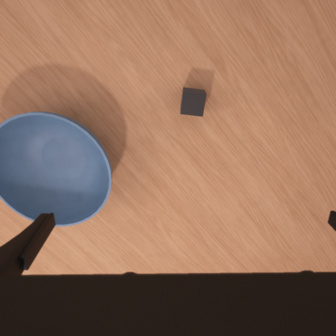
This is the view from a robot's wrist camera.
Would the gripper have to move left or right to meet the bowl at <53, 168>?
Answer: For the bowl at <53, 168>, it's left.
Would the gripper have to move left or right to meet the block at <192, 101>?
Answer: For the block at <192, 101>, it's right.
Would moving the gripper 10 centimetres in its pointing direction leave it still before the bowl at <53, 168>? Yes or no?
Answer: yes
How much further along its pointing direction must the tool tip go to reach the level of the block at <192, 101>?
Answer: The block at <192, 101> is 23.9 centimetres ahead.
